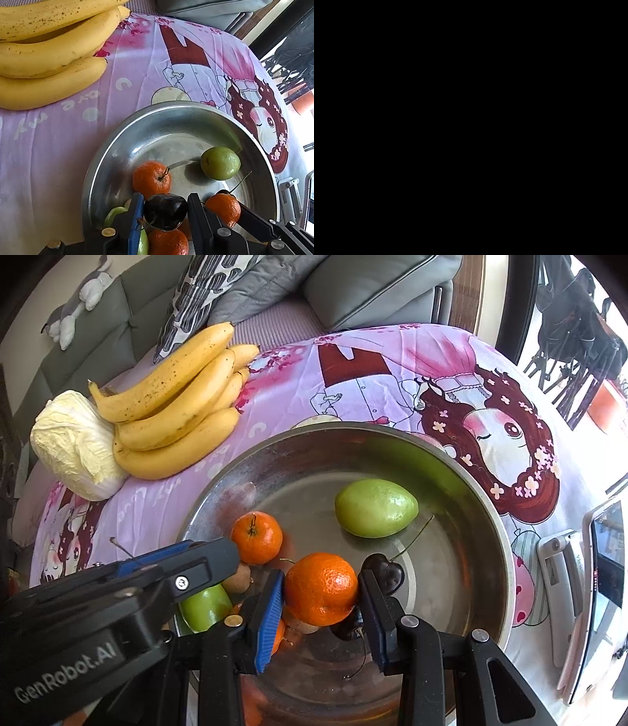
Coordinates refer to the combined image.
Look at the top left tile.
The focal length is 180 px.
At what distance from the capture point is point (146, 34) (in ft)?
0.944

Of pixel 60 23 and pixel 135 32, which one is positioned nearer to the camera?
pixel 60 23

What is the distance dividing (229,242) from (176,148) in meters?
0.145

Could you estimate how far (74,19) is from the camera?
0.480ft

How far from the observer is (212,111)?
20.9 cm

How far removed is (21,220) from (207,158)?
0.668 ft

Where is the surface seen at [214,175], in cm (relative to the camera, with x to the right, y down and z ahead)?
(6.3, 5.1, 18.4)

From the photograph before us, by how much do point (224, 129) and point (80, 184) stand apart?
180 mm

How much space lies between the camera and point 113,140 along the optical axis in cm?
15.3

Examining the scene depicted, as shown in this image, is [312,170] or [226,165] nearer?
[226,165]

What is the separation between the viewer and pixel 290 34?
0.717 metres

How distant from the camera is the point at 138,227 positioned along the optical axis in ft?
0.283

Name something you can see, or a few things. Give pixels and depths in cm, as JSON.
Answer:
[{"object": "pink cartoon-print cloth", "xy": [17, 156], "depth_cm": 14.2}]

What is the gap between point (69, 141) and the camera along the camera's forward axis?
16.8 centimetres

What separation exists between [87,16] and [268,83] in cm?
39.2

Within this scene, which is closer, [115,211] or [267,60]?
[115,211]

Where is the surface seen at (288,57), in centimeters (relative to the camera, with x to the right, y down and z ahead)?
(77.3, -45.7, 81.9)

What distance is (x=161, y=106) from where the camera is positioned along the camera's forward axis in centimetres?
18.5
